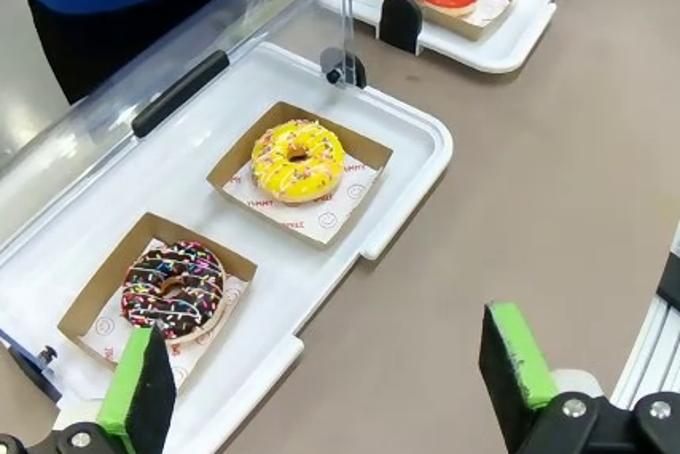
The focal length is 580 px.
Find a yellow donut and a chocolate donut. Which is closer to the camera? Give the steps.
Yellow donut: pixel (298, 158), depth: about 58.4 cm
Chocolate donut: pixel (171, 293), depth: about 47.3 cm
Comparison: 47.3 < 58.4
Answer: chocolate donut
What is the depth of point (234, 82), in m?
0.679
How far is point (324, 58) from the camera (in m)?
0.623
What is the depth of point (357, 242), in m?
0.526
